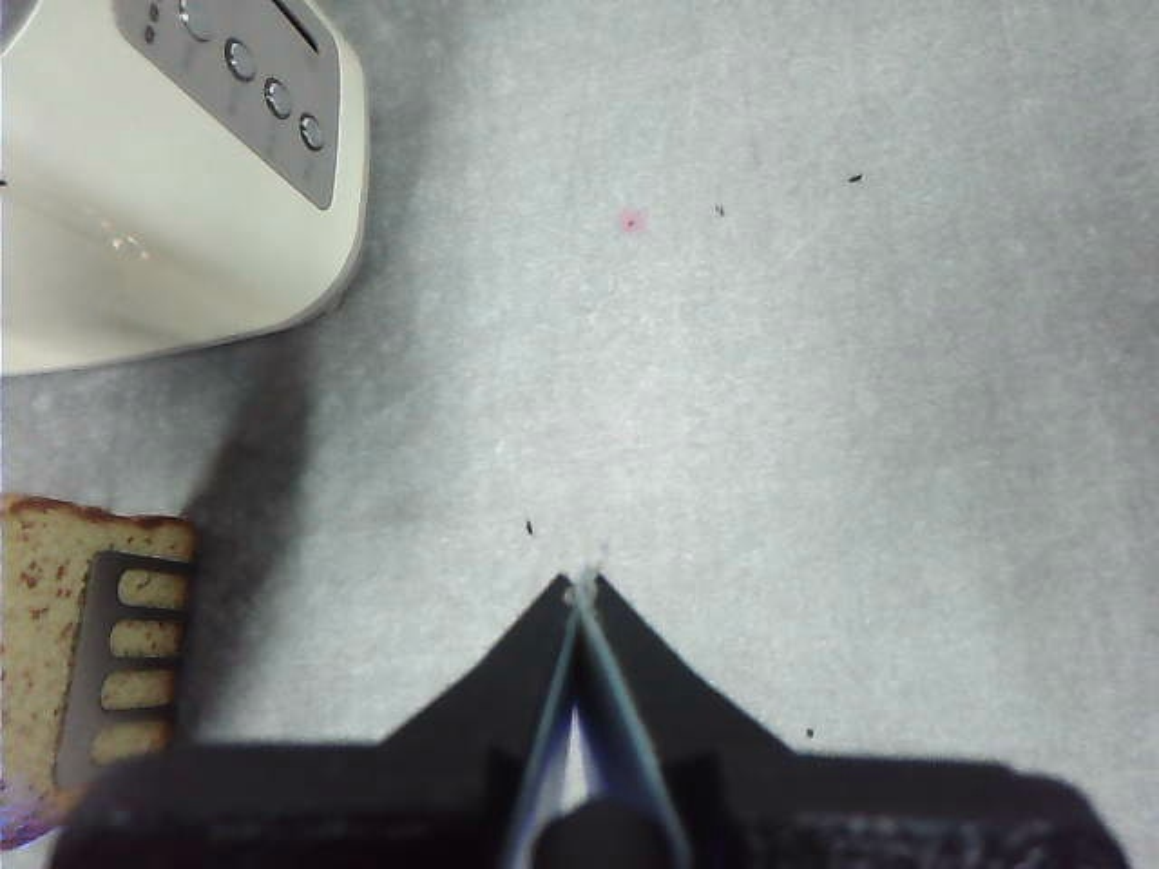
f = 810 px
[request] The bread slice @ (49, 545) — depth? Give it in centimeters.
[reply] 26.7
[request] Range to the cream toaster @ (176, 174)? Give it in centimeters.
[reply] 25.8
